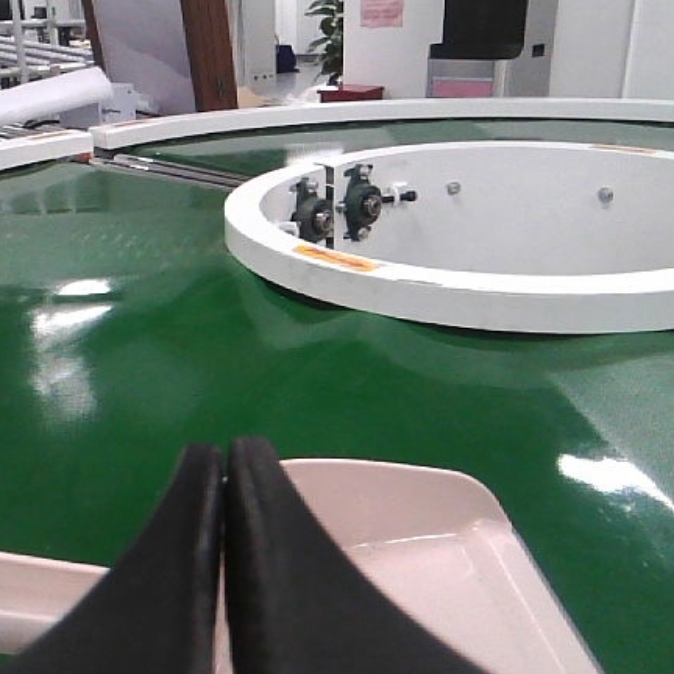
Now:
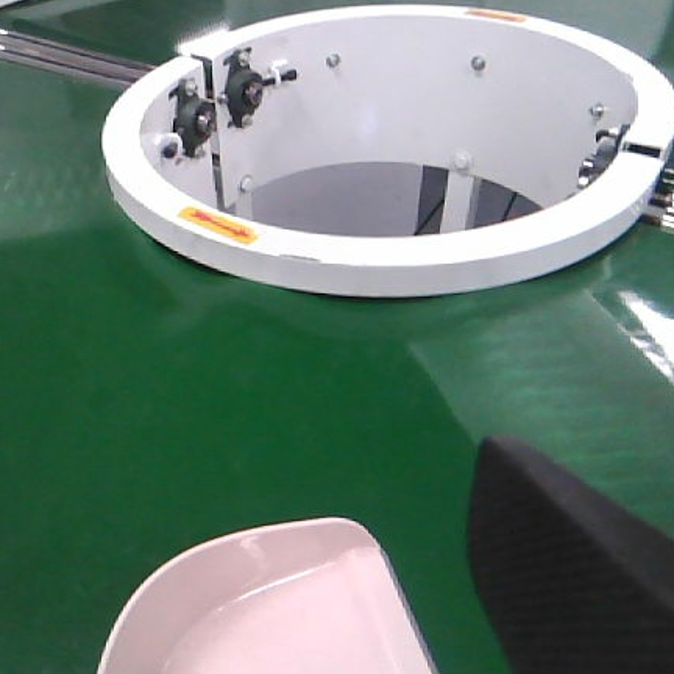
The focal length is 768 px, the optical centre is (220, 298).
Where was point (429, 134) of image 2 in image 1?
[553, 267]
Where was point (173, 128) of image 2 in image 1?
[292, 219]
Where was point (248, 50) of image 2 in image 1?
[369, 167]
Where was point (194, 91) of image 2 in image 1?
[314, 189]
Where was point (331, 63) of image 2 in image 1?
[451, 190]
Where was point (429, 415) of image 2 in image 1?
[567, 426]
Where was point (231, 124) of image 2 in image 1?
[347, 235]
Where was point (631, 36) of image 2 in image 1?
out of view
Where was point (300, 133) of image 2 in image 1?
[416, 256]
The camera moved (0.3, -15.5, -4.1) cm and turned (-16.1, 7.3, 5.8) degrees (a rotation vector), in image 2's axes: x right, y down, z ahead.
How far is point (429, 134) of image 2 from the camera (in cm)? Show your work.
Match in image 1: (553, 267)
Lens distortion: small
Without the rotation = (553, 267) rotated by (16.1, -7.3, -5.8) degrees = (441, 19)
Disparity in y = 19 - 134 = -115 px
Pixels from centre = 19 - 298 = -279 px
Depth = (focal length * move down - pixels from centre * move ahead) / disparity = (768 * (-15.5) - (-279) * (-4.1)) / (-115) = (-11904 - 1143.9) / (-115) = -13047.9 / (-115) = 113.5 cm
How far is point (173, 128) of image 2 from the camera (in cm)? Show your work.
Match in image 1: (292, 219)
Lens distortion: small
Without the rotation = (292, 219) rotated by (16.1, -7.3, -5.8) degrees = (175, -14)
Disparity in y = -14 - 128 = -142 px
Pixels from centre = -14 - 298 = -312 px
Depth = (focal length * move down - pixels from centre * move ahead) / disparity = (768 * (-15.5) - (-312) * (-4.1)) / (-142) = (-11904 - 1279.2) / (-142) = -13183.2 / (-142) = 92.8 cm
